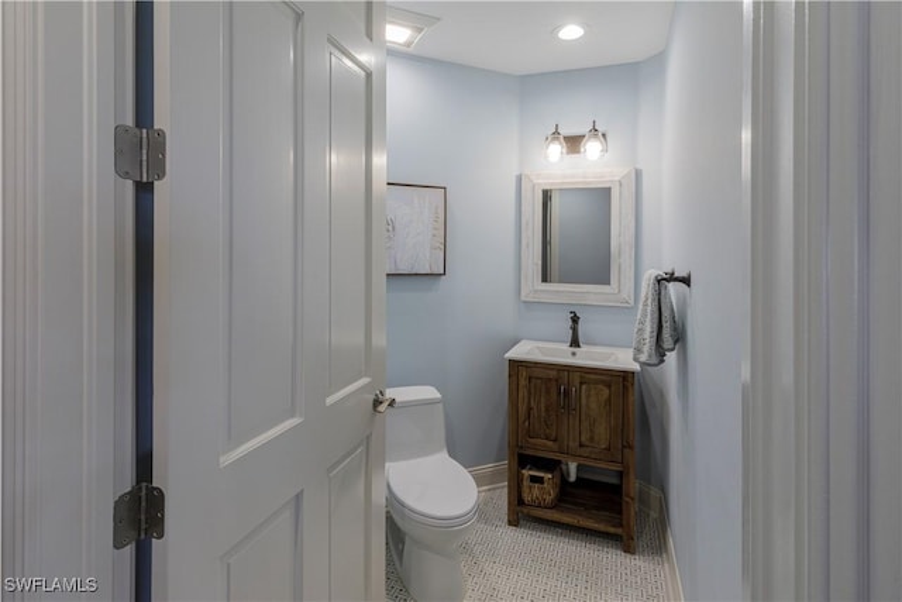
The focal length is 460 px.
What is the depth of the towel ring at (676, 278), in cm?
152.0
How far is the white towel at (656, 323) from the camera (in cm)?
162.1
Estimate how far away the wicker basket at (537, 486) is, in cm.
240.0
